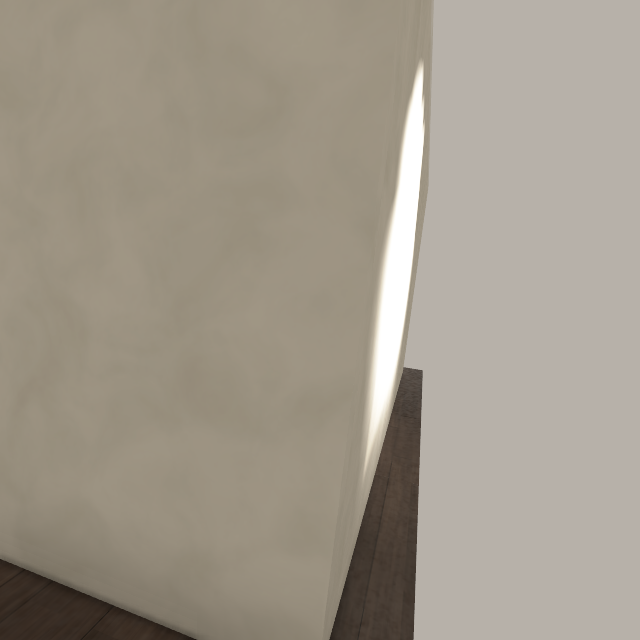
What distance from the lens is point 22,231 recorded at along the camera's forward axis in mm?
1384

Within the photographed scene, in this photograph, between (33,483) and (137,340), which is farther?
(33,483)

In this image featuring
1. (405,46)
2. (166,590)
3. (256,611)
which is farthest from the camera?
(166,590)

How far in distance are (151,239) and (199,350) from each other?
0.401 metres

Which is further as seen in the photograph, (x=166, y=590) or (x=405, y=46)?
(x=166, y=590)

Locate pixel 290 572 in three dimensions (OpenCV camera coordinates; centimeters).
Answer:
(-9.4, 80.9, 119.6)

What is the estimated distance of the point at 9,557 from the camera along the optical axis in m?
1.549

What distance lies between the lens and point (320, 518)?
1.152 meters

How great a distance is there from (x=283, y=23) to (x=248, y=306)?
0.813m

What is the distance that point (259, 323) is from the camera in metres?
1.153

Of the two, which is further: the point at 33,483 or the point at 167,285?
the point at 33,483

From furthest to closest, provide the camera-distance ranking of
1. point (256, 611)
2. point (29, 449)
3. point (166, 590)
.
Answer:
point (29, 449) → point (166, 590) → point (256, 611)

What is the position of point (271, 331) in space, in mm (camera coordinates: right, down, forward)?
(-149, 35, 1145)

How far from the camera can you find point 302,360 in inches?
44.29

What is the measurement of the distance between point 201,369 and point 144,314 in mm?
278

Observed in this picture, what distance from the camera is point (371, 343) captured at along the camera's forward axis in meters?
1.375

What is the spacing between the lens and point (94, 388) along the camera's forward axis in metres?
1.352

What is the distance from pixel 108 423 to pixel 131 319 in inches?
15.68

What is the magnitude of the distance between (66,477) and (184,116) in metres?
1.376

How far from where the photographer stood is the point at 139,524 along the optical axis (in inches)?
53.05

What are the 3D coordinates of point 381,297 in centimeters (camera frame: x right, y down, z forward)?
(24.5, -9.0, 148.6)

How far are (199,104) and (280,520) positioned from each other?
1.325 meters

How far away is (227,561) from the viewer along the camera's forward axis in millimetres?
1258
